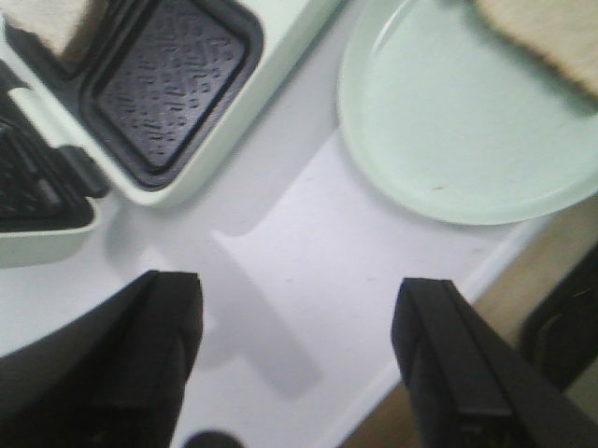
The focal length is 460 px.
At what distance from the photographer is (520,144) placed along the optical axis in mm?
274

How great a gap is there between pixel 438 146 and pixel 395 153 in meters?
0.027

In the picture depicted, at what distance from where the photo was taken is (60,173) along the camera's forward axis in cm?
30.6

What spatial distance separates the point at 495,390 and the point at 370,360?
236mm

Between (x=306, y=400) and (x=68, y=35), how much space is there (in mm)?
316

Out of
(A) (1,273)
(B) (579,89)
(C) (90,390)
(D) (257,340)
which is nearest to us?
(C) (90,390)

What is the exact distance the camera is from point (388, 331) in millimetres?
298

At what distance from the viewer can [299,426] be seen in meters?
0.312

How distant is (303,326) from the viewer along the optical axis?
1.052 feet

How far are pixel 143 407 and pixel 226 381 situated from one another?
0.936ft

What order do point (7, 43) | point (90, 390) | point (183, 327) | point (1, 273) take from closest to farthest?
point (90, 390), point (183, 327), point (7, 43), point (1, 273)

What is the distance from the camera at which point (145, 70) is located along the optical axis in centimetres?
33.1

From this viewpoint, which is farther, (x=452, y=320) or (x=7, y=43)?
(x=7, y=43)

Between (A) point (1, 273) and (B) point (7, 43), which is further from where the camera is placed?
(A) point (1, 273)

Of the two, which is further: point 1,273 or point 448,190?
point 1,273

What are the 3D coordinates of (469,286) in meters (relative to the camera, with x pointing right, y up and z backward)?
(0.104, -0.051, -0.283)

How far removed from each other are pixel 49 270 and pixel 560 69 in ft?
1.409

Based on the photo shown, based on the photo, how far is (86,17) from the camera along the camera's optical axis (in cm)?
33.8

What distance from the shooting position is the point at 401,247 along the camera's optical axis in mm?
301

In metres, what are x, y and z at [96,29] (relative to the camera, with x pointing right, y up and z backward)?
(-0.153, 0.131, -0.349)

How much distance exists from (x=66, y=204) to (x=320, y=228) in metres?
0.165

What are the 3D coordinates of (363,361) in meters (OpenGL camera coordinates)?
(0.042, -0.104, -0.302)

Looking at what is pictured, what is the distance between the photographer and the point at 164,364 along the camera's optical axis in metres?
0.080
